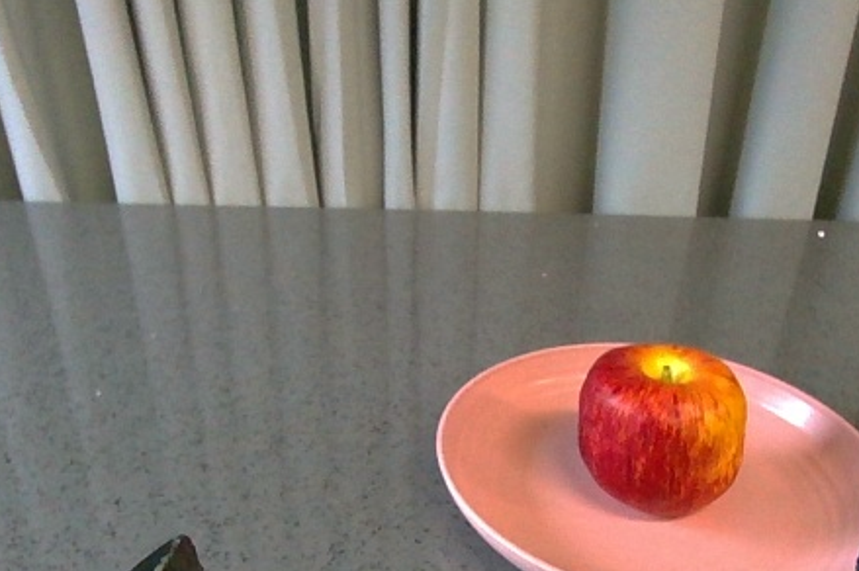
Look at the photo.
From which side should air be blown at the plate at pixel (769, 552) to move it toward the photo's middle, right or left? right
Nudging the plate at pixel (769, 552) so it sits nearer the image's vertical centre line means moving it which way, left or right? left
